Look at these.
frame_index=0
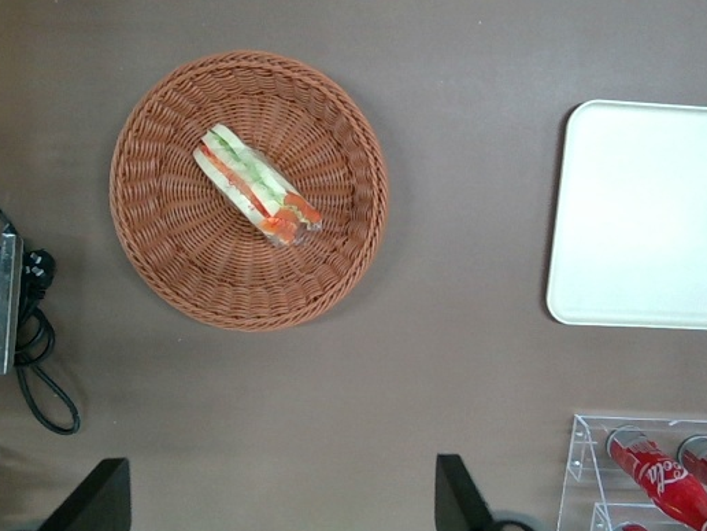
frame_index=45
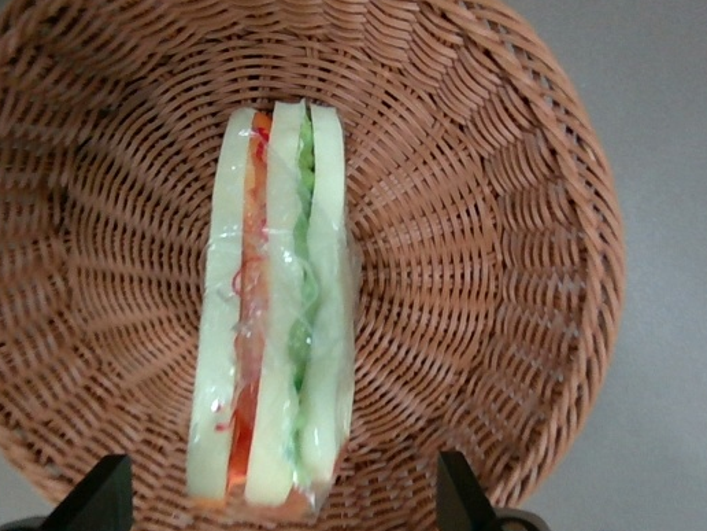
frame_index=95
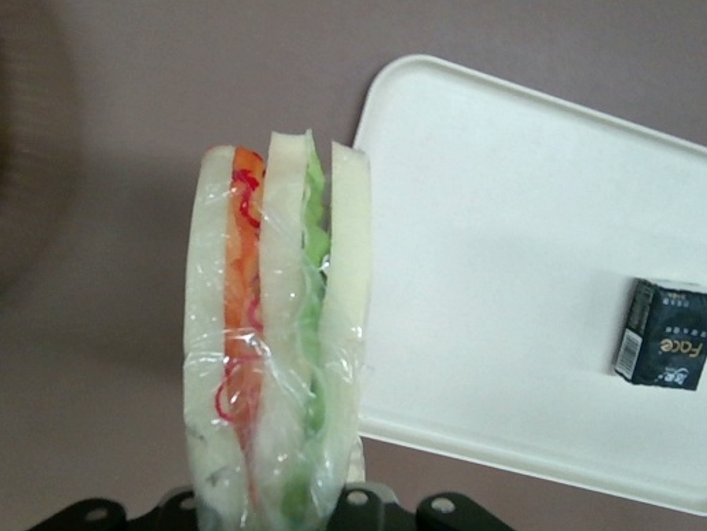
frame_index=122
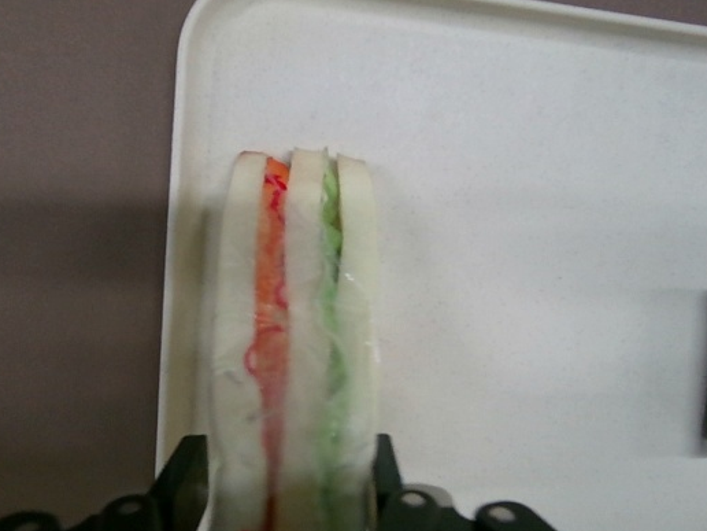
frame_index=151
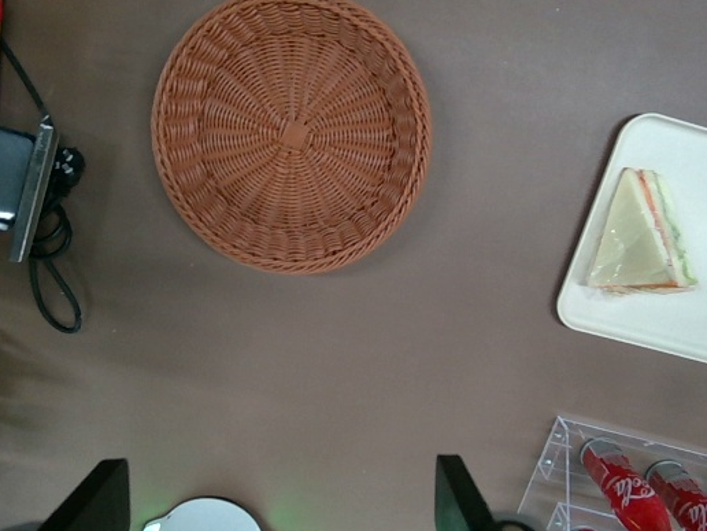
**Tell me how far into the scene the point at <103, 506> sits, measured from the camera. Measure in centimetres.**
12.8 cm

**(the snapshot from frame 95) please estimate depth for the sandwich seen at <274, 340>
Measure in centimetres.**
11.3 cm

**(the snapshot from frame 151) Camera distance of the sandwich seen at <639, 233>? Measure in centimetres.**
62.1 cm

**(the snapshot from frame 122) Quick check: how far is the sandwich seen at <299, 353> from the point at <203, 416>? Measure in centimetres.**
9.1 cm

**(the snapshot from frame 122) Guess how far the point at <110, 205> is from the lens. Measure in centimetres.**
19.9 cm

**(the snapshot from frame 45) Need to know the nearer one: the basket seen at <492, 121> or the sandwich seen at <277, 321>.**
The sandwich

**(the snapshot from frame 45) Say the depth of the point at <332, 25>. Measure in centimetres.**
22.0 cm

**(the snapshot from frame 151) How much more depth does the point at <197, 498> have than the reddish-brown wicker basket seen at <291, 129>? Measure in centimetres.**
15.4 cm

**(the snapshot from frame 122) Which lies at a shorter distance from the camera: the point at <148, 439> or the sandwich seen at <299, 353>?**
The sandwich seen at <299, 353>

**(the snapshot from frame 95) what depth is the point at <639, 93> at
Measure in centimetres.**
35.1 cm

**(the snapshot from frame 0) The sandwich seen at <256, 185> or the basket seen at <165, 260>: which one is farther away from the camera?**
The basket

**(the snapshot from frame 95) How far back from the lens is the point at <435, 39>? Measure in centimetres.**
33.9 cm

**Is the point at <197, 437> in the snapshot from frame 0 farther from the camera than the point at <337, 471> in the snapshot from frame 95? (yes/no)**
Yes

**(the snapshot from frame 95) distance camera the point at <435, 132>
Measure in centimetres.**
35.0 cm

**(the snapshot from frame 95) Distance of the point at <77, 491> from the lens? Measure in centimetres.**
40.5 cm

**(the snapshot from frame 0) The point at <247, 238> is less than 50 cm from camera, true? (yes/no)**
No

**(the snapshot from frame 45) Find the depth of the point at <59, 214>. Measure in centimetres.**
25.8 cm

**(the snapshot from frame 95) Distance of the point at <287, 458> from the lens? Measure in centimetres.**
10.9 cm

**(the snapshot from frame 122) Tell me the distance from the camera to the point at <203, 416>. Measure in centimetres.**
21.2 cm

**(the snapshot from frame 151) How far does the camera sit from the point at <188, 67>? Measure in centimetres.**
54.5 cm

